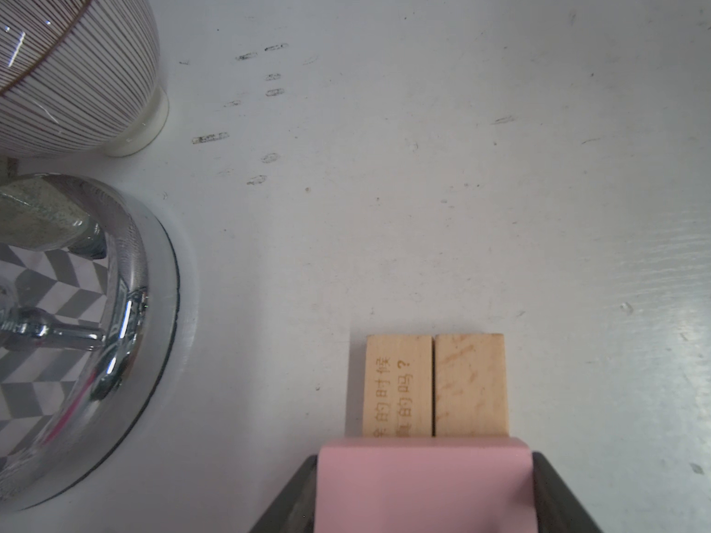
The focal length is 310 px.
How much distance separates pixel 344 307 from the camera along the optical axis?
0.459 feet

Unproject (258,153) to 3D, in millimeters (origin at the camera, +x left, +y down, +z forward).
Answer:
(49, -55, 185)

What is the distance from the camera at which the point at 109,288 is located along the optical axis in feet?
0.536

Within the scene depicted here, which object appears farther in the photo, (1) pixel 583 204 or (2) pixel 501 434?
(1) pixel 583 204

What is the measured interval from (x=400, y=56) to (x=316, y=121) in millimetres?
56

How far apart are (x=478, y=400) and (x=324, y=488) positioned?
0.050 metres

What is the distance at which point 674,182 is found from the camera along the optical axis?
0.357 ft

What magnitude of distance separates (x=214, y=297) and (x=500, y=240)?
0.137 metres

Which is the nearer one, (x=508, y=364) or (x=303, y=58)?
(x=508, y=364)

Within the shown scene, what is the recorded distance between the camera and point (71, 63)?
0.152 metres

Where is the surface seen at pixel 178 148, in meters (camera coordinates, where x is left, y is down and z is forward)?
(0.097, -0.061, 0.206)

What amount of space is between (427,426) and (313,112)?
0.160m

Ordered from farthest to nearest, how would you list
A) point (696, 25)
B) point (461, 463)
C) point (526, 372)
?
1. point (696, 25)
2. point (526, 372)
3. point (461, 463)

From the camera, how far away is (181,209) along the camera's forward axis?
7.47 inches

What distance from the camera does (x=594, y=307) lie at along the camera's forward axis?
105 mm

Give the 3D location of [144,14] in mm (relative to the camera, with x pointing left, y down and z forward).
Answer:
(93, -107, 176)

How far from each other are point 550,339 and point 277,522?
104 mm

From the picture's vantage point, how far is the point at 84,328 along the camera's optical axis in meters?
0.159

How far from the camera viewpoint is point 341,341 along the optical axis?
0.135m

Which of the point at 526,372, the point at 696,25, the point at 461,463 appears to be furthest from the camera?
the point at 696,25

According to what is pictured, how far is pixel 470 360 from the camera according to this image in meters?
0.095

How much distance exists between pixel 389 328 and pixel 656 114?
14.8cm

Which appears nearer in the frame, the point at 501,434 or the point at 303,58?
the point at 501,434
